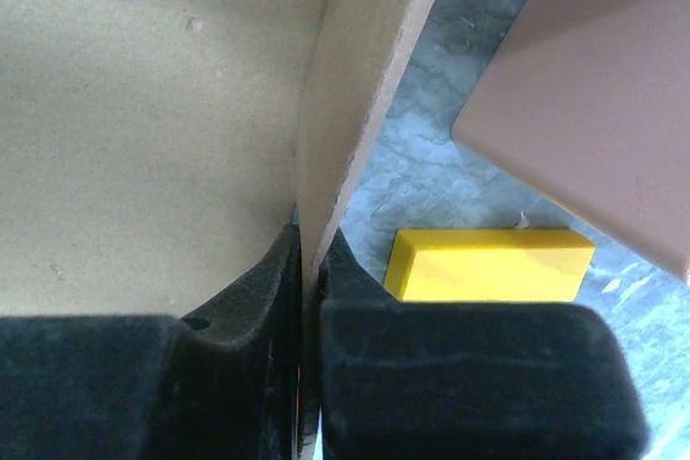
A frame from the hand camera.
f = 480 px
Would you say my fingertips are to the right of the cardboard at x=161, y=76?
A) Yes B) No
A) Yes
The cardboard at x=161, y=76 is where the small yellow block at x=437, y=264 has to end up. Which way does it move, left or right?
A) right B) left
B) left
Moving the cardboard at x=161, y=76 toward the small yellow block at x=437, y=264: up or down, as seen in the picture?
A) down B) up
A) down
